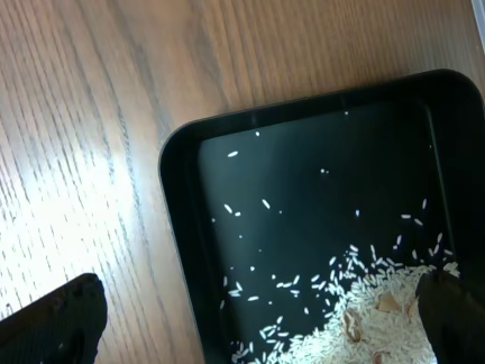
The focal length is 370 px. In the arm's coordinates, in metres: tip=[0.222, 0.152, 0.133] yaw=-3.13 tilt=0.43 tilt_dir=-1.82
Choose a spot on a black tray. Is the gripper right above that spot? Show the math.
Black tray: at (179, 184)
Going straight down, the gripper lands at: (232, 205)
Offset right in the picture: about -0.033 m
Offset up in the picture: about 0.014 m
Picture right, in the arm's axes = (cos(yaw), sin(yaw)) = (cos(-3.13), sin(-3.13)) = (-1.000, -0.012)
Picture up, in the arm's axes = (-sin(yaw), cos(yaw)) = (0.012, -1.000)
Move = offset right * picture right + offset up * picture up = -0.033 * (-1.000, -0.012) + 0.014 * (0.012, -1.000) = (0.033, -0.014) m
Target = tip + move = (0.222, 0.152) + (0.033, -0.014) = (0.255, 0.138) m
Distance to move = sqrt(0.033^2 + (-0.014)^2) = 0.036 m
Lined up (within 0.02 m)? 0.036 >= 0.02, so no
